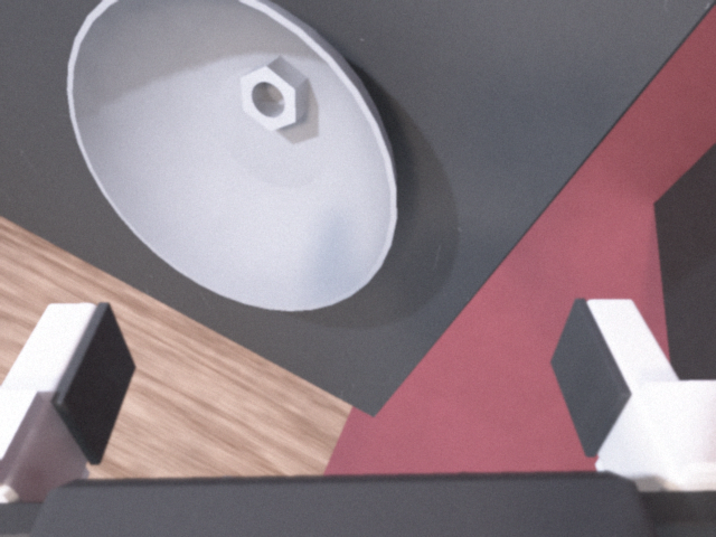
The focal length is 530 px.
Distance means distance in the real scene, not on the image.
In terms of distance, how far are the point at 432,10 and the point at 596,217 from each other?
90.8cm

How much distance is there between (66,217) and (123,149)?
0.577 ft

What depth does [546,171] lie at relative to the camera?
11.15 inches

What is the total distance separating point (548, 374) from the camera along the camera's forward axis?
1.37 meters

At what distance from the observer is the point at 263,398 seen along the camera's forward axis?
0.77 m

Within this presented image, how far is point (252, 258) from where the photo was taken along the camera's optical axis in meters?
0.36

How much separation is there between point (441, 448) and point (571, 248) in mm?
919

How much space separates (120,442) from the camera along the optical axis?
2.176 ft

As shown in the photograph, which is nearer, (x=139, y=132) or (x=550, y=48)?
(x=550, y=48)

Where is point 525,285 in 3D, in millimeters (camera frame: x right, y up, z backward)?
(384, -40, -1213)

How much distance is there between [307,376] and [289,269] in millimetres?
169

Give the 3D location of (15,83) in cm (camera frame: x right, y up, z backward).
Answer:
(-24.6, 13.3, -37.9)

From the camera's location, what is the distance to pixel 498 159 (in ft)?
0.95

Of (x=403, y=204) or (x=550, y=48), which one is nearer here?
(x=550, y=48)

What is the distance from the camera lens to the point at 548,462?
1601 millimetres

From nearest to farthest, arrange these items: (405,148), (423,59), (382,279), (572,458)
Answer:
(423,59)
(405,148)
(382,279)
(572,458)

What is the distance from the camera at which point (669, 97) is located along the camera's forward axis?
87.0 cm
